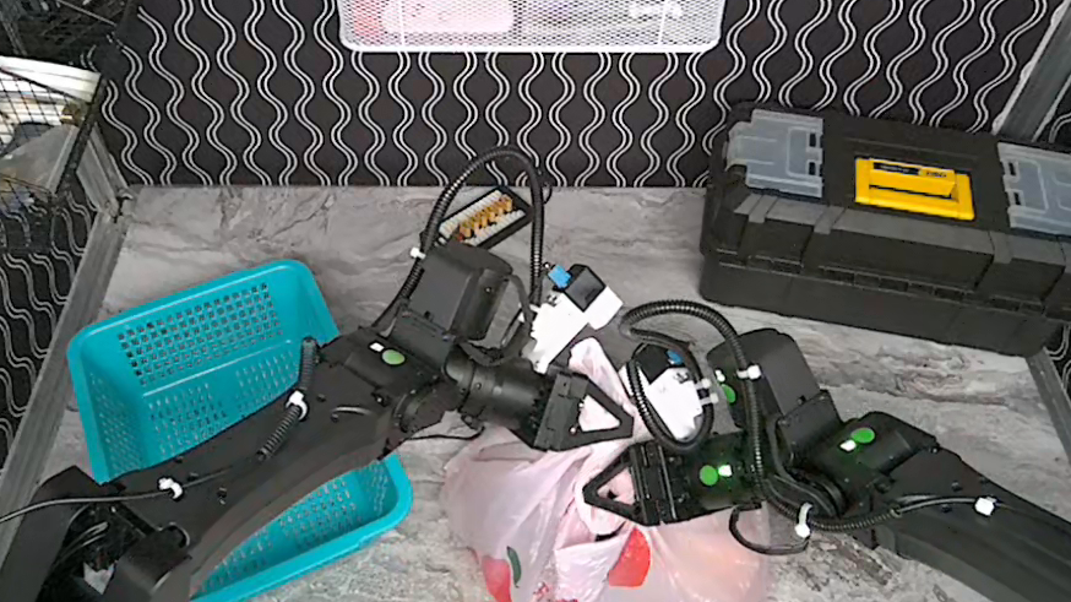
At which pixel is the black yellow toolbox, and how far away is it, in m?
(1016, 226), 0.952 m
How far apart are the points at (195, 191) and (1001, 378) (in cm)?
103.1
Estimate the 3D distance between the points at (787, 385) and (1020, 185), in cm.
52.3
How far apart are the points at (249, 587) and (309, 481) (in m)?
0.279
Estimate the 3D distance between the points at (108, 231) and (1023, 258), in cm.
112.6
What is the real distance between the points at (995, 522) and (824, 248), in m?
0.479
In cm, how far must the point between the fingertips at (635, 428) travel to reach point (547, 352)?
10.8
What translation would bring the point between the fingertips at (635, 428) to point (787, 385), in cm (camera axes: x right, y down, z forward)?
9.3, -4.7, -10.7
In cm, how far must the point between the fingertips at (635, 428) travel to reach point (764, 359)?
15.2
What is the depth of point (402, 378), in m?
0.622
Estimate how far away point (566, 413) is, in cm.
72.3
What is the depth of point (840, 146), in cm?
103.6
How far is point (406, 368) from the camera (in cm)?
63.0
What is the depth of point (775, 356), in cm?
65.2
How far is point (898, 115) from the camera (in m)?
1.174
